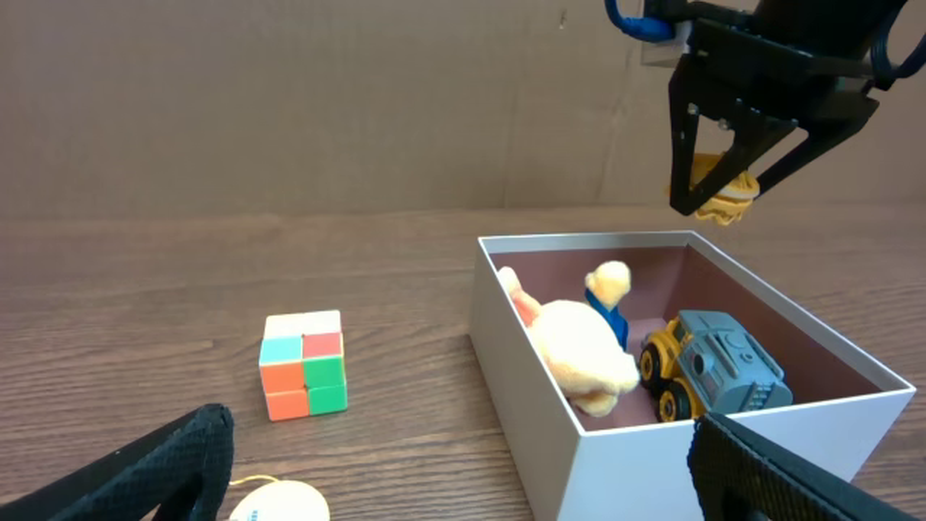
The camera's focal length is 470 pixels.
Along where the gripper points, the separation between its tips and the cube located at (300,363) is 15.7 cm.
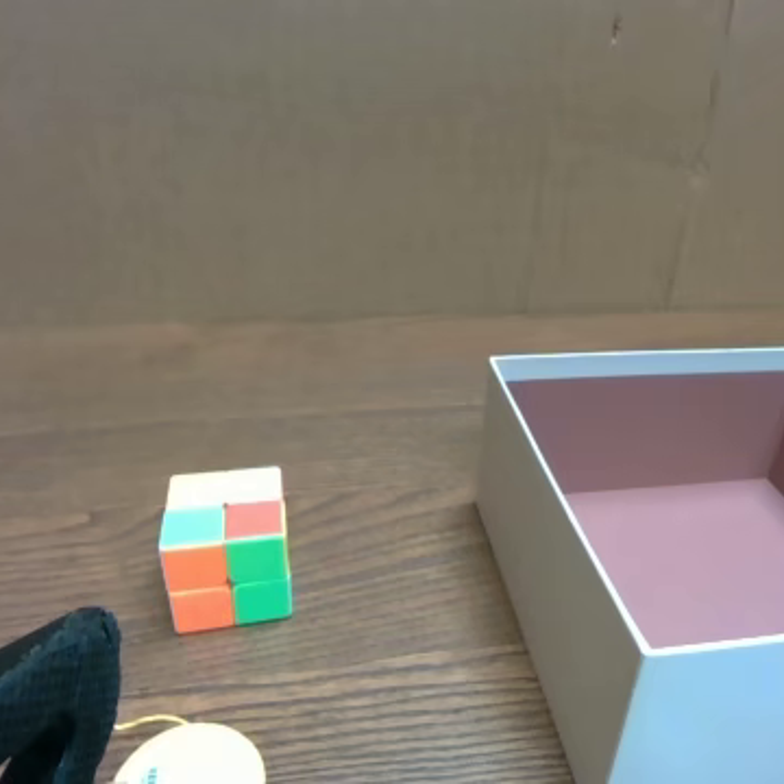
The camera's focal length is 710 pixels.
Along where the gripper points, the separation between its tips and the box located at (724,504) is 27.4 cm.
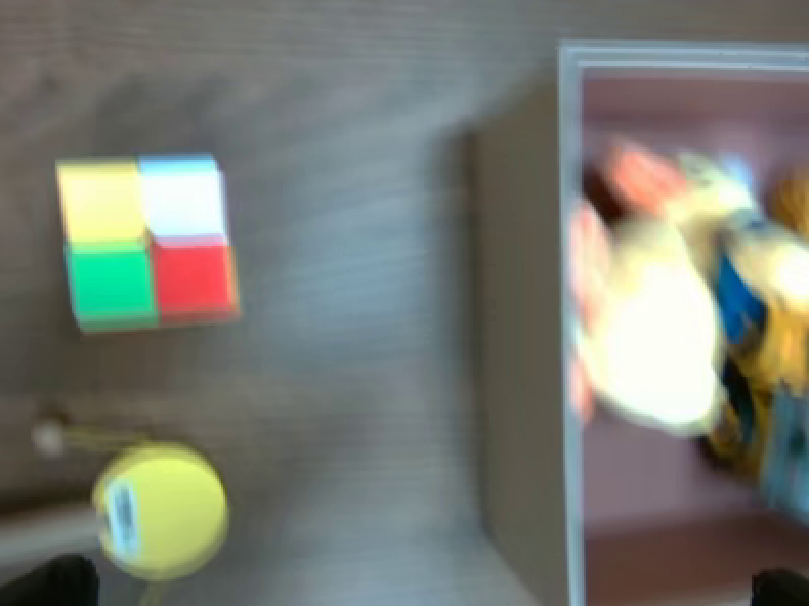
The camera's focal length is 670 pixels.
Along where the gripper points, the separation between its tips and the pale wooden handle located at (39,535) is 12.4 cm.
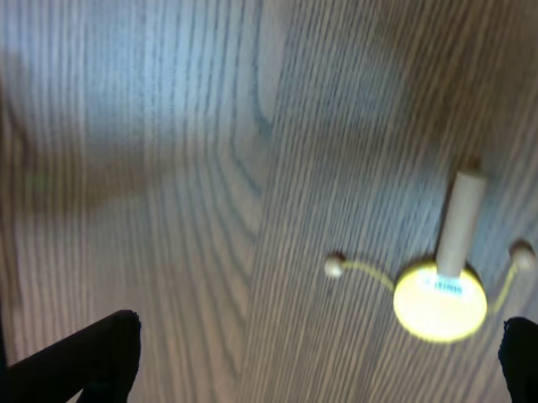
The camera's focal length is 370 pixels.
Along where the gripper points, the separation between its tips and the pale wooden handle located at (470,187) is 9.4 cm.
